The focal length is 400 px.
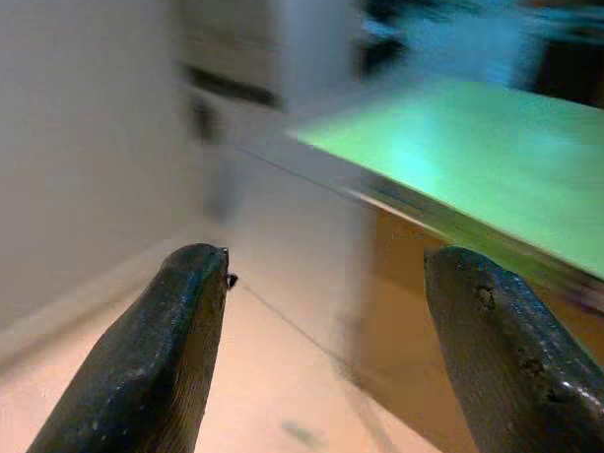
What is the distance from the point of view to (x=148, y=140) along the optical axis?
2.954 ft

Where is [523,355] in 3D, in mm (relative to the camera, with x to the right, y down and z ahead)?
(35, 20, 63)

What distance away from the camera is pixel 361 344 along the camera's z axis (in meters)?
0.761

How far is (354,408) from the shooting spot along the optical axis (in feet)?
2.678

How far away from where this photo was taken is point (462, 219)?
416 millimetres

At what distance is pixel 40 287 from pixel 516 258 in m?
0.908

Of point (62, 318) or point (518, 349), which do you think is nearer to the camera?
point (518, 349)

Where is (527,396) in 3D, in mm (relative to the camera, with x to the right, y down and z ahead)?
(35, 26, 62)

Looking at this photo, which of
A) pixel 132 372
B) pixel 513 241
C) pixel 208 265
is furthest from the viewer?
pixel 513 241

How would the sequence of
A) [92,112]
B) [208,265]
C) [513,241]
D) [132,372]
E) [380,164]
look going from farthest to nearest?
[92,112] > [380,164] > [513,241] > [208,265] > [132,372]

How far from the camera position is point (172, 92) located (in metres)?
0.901

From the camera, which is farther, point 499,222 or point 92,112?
point 92,112

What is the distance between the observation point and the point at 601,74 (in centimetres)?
91.6

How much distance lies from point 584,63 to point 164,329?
1.168m

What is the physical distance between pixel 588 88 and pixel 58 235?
1.252 metres

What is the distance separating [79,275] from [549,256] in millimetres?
912

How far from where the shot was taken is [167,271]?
79 mm

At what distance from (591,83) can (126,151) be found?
1083 mm

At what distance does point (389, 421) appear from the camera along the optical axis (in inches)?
31.57

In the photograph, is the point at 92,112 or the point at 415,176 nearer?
the point at 415,176

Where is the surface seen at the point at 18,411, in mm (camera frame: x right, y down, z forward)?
(-590, 383, 828)

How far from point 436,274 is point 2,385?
1.085 m

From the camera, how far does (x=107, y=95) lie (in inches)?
32.13
